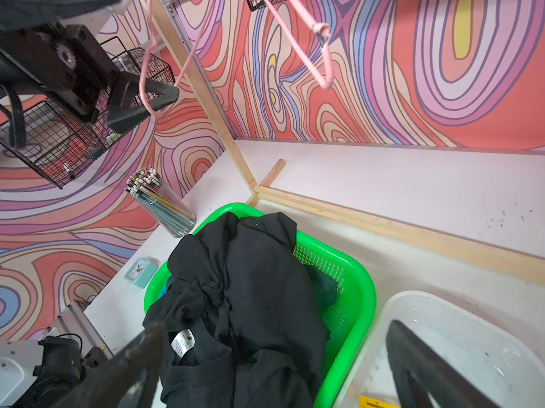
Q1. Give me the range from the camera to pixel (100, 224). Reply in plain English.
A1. Depth: 26.7 inches.

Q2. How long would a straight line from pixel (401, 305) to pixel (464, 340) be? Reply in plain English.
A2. That's roughly 3.3 inches.

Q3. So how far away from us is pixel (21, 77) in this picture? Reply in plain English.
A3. Approximately 7.9 inches.

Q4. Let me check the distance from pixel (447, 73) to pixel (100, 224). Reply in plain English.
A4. Somewhere around 37.3 inches.

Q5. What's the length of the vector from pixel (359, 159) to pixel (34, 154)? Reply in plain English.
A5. Somewhere around 30.9 inches.

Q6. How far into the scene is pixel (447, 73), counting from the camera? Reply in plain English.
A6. Estimated at 18.7 inches.

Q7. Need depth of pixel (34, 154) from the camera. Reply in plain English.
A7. It's 20.9 inches away.

